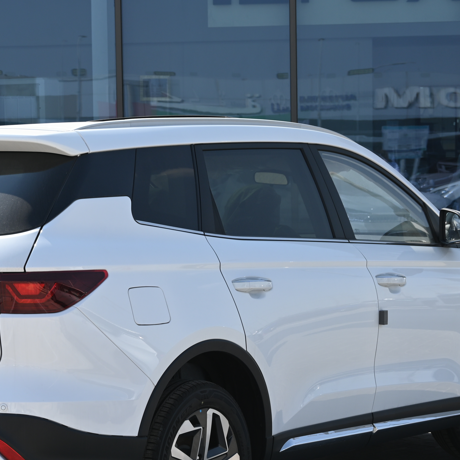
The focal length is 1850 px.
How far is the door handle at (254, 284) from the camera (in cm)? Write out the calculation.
Edges: (232, 286), (272, 284)
Real size ≈ 15.7 cm
Apparent size = √((272 - 232)² + (286 - 284)²) = 40 px
Distance from the camera = focal length · real size / apparent size = 1850 · 15.7 / 40 = 726.1 cm
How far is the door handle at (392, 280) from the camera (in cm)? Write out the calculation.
Edges: (376, 280), (406, 280)
Real size ≈ 13.3 cm
Apparent size = 406 - 376 = 30 px
Distance from the camera = focal length · real size / apparent size = 1850 · 13.3 / 30 = 820.2 cm
